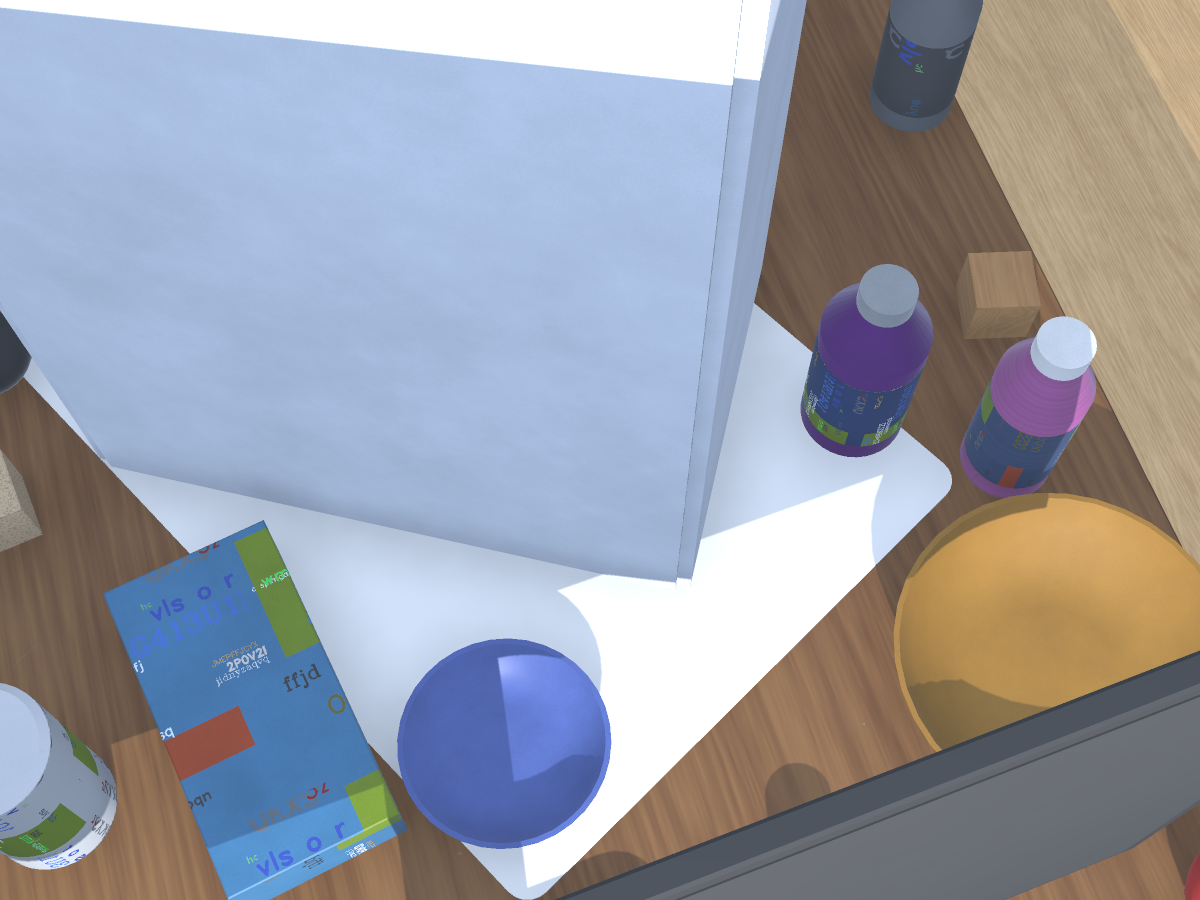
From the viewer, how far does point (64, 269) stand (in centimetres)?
72.2

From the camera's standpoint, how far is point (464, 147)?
1.845 ft

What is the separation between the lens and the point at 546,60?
1.668ft

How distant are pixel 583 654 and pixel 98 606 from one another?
0.891ft

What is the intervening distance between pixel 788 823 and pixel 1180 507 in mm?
1507

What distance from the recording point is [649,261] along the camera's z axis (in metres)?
0.601

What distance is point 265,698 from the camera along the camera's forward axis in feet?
2.757

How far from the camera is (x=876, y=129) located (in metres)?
1.040

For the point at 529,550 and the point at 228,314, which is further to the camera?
the point at 529,550

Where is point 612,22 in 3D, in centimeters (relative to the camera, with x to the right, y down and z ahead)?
(0.4, -12.7, 48.5)

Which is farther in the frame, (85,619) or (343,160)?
(85,619)

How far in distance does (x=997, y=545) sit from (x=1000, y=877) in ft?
1.069

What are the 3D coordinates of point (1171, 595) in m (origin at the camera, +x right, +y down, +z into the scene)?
(0.310, 0.079, 0.884)

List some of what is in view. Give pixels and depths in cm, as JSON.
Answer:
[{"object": "cube", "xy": [997, 295], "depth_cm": 94.6}, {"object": "bowl", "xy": [1038, 611], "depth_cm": 89.9}]

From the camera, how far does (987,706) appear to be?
2.876 feet

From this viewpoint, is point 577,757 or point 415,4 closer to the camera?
point 415,4

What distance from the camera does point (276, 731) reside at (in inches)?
32.79

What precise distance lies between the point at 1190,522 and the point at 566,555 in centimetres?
106.1
